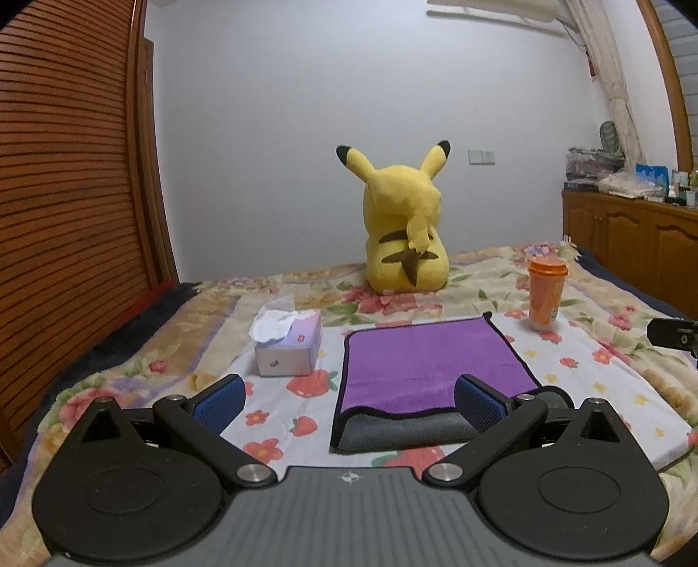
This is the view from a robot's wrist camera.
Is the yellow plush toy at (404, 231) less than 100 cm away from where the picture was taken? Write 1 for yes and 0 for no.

1

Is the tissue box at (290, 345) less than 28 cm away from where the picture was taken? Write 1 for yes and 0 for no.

0

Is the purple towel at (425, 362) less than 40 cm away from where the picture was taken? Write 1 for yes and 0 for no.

0

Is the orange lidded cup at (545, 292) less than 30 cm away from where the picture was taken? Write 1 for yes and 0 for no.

0

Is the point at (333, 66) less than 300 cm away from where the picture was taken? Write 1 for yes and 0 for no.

1

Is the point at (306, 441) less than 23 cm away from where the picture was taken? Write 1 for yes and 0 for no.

0

